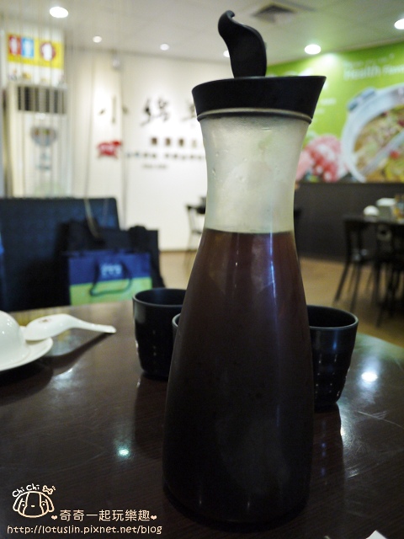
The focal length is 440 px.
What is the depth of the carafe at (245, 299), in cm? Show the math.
Edge pixels: (248, 26), (232, 527)
Physical size: about 30.7 cm
Apparent size = sqrt((248 - 232)^2 + (527 - 26)^2) = 501 px
Depth = focal length * physical size / apparent size = 440 * 30.7 / 501 = 27.0 cm
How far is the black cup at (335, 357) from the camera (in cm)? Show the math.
Edge pixels: (321, 306), (329, 408)
Physical size: about 9.6 cm
Apparent size = sqrt((329 - 321)^2 + (408 - 306)^2) = 102 px
Depth = focal length * physical size / apparent size = 440 * 9.6 / 102 = 41.4 cm
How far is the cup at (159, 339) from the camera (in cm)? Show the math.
Edge pixels: (166, 288), (148, 376)
Physical size: about 9.5 cm
Apparent size = sqrt((166 - 148)^2 + (376 - 288)^2) = 90 px
Depth = focal length * physical size / apparent size = 440 * 9.5 / 90 = 46.4 cm
